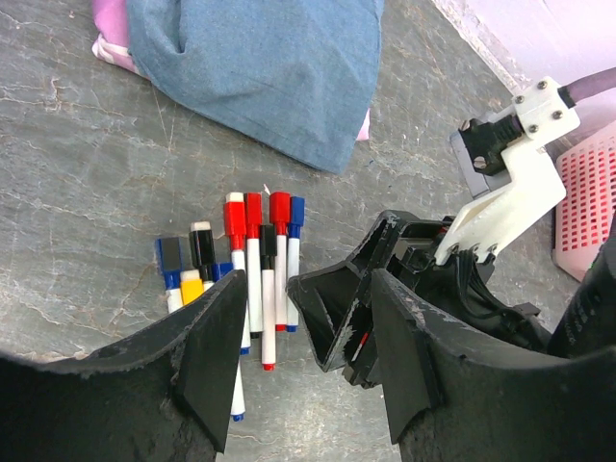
1. camera distance: point (565, 61) less than point (283, 400)?
no
2. Between point (283, 400) and point (565, 61), how far is it? Roughly is fine.
57 cm
3. Distance from camera to point (274, 416): does it exceed 10 cm?
yes
